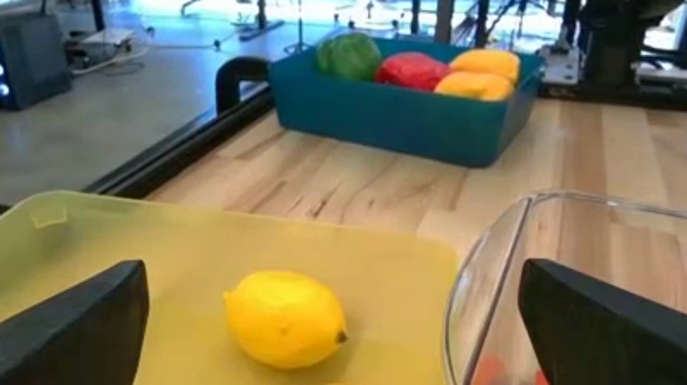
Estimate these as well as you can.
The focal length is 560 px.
Where is the lemon near (286, 322) vertically relative to where my hand is pointing, in the wrist camera image? Roughly is fine. 10 centimeters down
7 centimeters forward along the gripper axis — would that still leave it short of the lemon near (286, 322)? yes
how far left or right do the fingers have to go to be in line with the lemon near (286, 322)
Roughly is fine. 1 centimeter left
